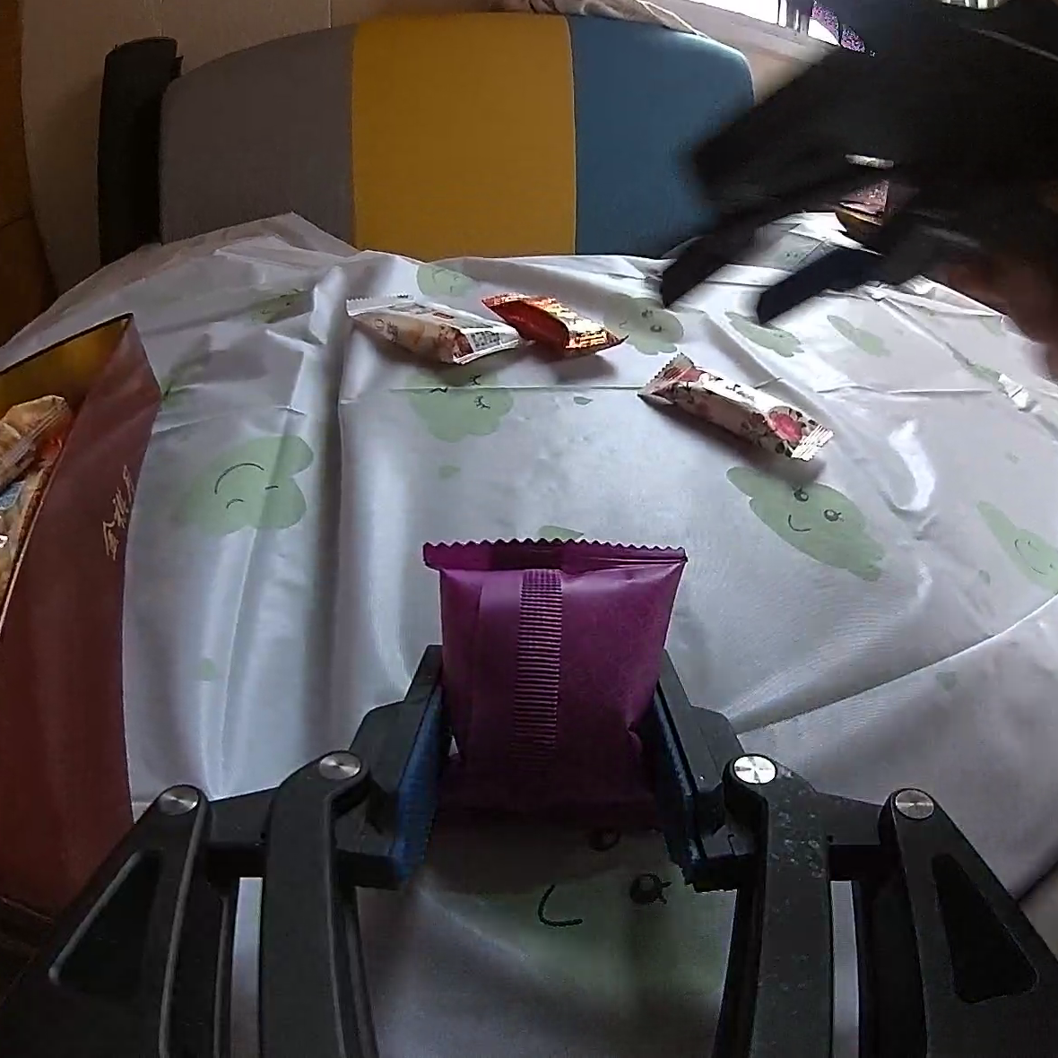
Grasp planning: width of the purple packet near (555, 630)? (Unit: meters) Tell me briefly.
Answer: It measures about 0.038 metres.
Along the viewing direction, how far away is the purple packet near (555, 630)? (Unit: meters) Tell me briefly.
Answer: It's about 0.094 metres away.
